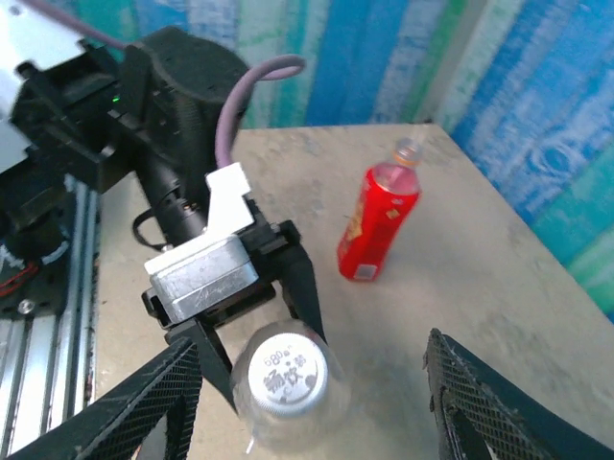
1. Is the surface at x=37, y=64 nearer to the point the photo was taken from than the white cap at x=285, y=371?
No
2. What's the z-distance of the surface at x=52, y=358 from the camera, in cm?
The surface at x=52, y=358 appears at a camera distance of 40.2 centimeters.
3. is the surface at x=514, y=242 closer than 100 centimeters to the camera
Yes
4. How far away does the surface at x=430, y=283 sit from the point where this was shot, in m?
The surface at x=430, y=283 is at a depth of 0.558 meters.
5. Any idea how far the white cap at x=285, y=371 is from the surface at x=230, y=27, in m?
The Euclidean distance from the white cap at x=285, y=371 to the surface at x=230, y=27 measures 0.656 meters.
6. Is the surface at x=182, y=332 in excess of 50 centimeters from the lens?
No
